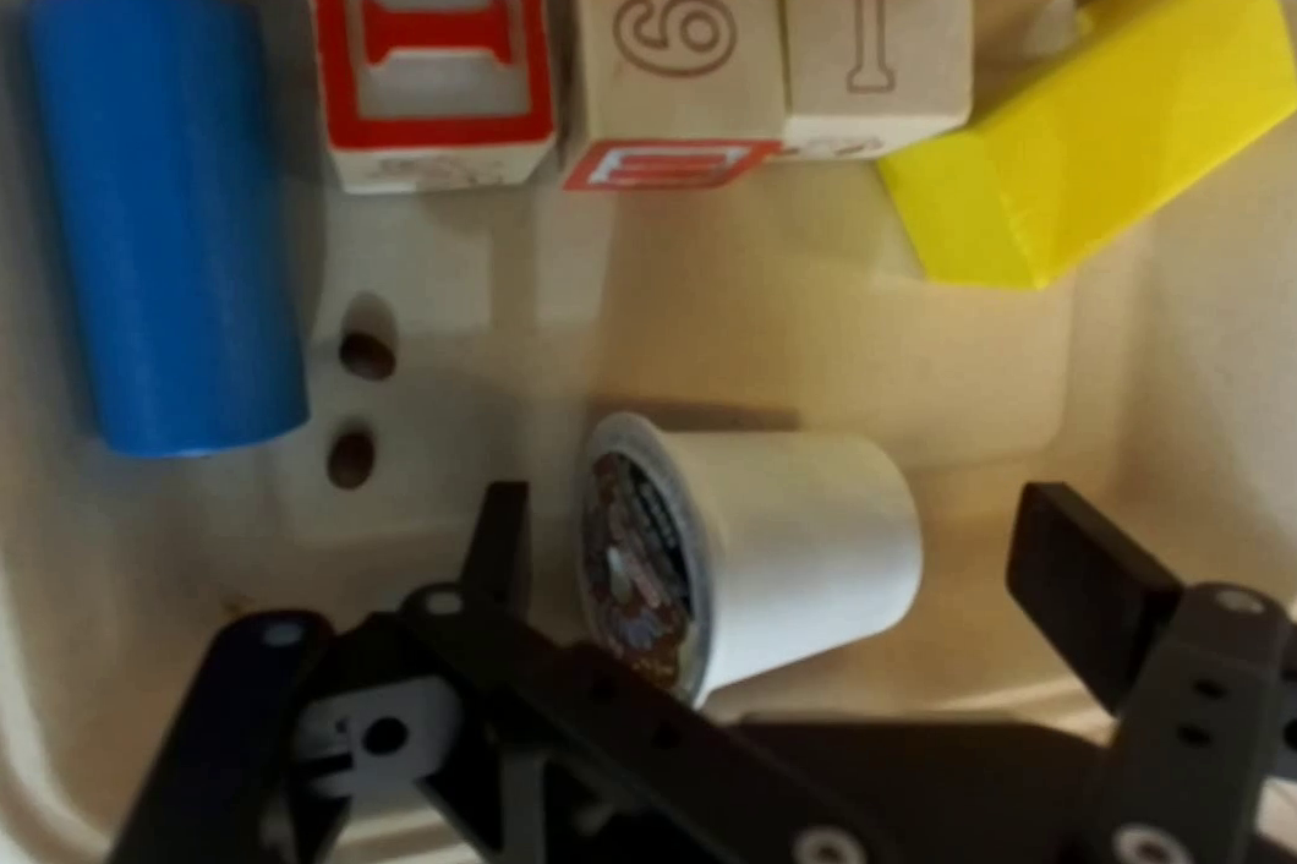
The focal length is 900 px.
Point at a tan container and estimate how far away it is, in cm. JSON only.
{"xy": [1253, 388], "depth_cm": 17.8}
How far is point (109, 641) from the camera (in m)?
0.14
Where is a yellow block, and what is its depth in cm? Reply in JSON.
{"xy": [1094, 145], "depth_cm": 14.5}
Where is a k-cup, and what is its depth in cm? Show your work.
Position in the image: (789, 547)
Edge pixels: (733, 683), (761, 432)
Size in the image = √((761 − 733)² + (683 − 432)²) = 253 px
True size ≈ 3.9 cm
Distance from the camera = focal length × true size ÷ size in the image = 900 × 3.9 ÷ 253 = 13.9 cm
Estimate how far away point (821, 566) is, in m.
0.13
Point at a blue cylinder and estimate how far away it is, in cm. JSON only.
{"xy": [169, 229], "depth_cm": 12.2}
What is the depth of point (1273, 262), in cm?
17.1
